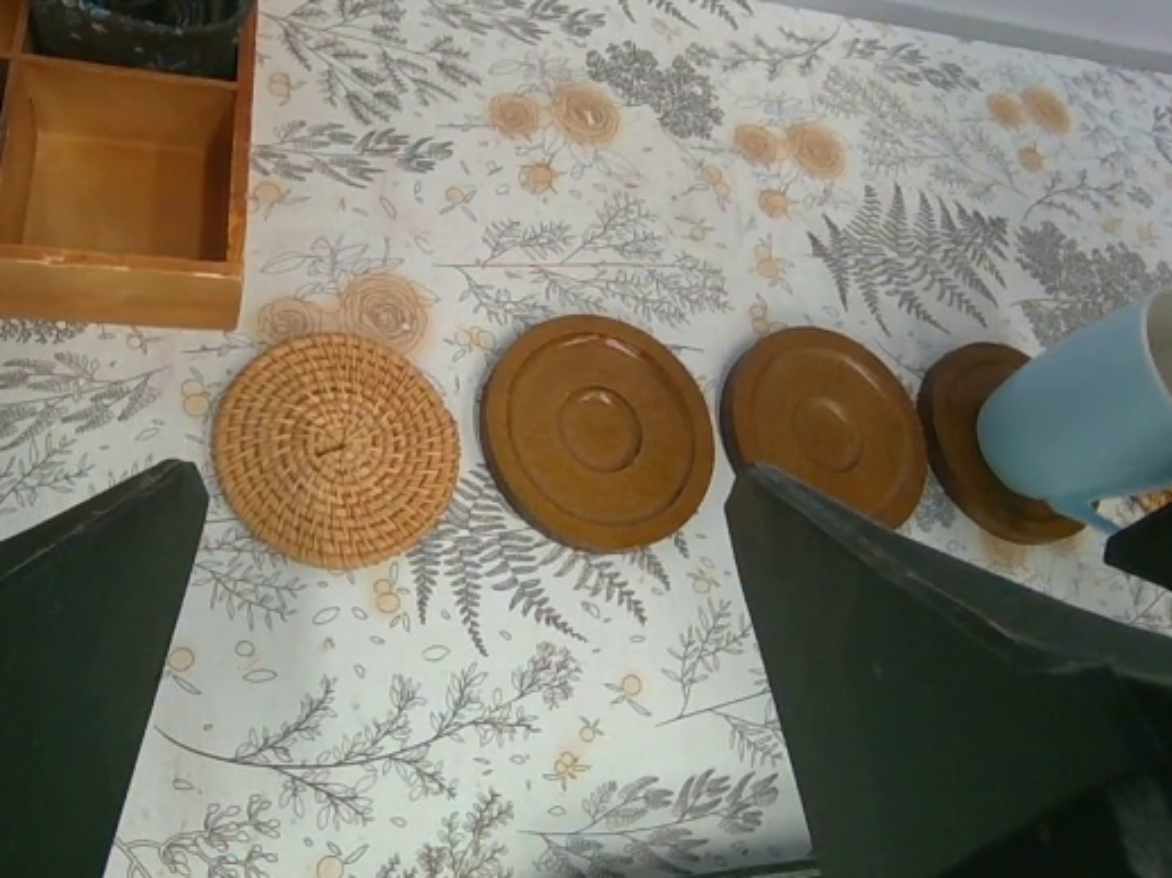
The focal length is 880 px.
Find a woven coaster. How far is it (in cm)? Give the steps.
Location: (335, 442)
Edges: (249, 366), (420, 537)
Span in pixels = sqrt((420 - 249)^2 + (537 - 366)^2) = 242 px
Physical span ≈ 9.8 cm
Distance = focal length * physical span / span in pixels = 880 * 9.8 / 242 = 35.6 cm
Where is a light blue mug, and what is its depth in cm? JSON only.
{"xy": [1096, 419], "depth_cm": 38.7}
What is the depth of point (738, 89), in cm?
51.7
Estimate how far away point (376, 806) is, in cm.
31.5
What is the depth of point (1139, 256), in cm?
56.8
